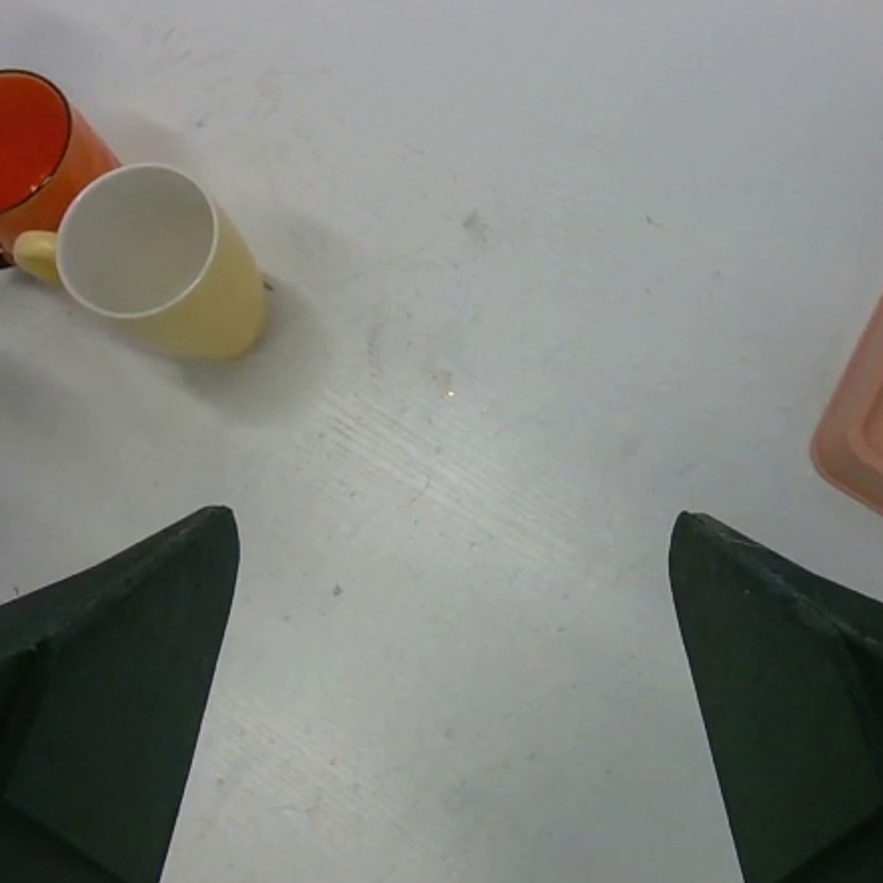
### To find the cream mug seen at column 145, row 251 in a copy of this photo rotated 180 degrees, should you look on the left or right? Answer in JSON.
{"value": "right"}

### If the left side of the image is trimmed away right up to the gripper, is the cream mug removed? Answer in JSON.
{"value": "yes"}

